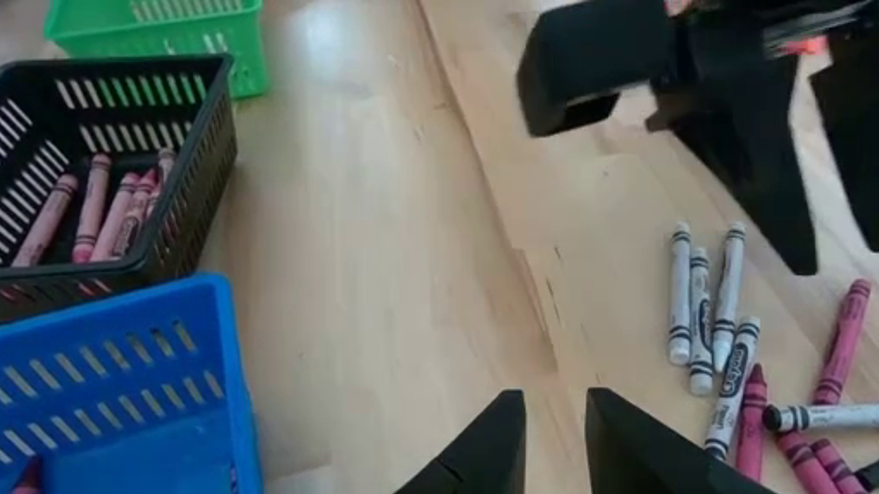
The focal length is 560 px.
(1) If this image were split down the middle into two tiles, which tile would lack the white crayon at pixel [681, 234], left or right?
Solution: left
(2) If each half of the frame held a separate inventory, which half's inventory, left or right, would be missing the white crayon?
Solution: left
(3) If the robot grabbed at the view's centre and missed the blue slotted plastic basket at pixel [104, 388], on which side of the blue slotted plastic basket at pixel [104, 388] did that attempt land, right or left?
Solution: right
